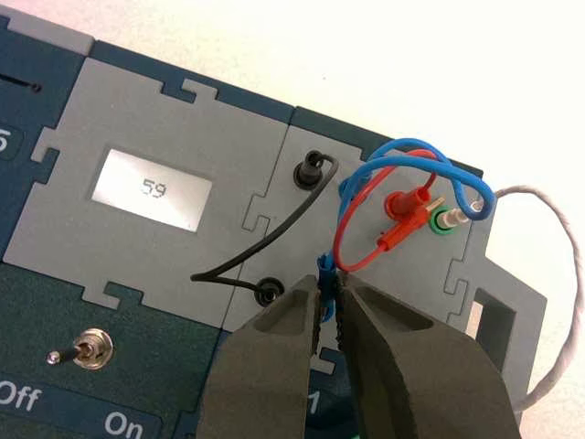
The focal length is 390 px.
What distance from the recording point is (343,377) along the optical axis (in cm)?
17.7

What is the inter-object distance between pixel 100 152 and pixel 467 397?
0.176m

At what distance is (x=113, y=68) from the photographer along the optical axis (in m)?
0.185

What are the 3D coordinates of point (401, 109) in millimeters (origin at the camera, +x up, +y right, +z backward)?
(81, 81, -283)

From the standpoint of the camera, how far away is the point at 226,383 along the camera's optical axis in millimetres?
71

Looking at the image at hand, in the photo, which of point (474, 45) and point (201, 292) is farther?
point (474, 45)

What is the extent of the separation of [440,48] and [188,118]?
21.0cm

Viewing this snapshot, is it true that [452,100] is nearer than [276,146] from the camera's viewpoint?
No

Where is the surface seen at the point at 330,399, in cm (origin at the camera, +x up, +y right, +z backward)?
(-8.1, 1.7, -17.6)

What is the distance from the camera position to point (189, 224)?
7.12 inches

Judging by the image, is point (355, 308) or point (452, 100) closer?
point (355, 308)

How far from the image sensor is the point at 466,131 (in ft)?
0.928

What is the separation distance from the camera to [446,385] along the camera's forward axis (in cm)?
7.0

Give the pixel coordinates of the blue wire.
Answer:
[414, 151]

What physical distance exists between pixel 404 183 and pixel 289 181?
0.057m

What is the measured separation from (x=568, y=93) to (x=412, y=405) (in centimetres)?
32.3

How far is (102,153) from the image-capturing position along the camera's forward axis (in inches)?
7.14

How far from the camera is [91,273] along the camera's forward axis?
0.573ft
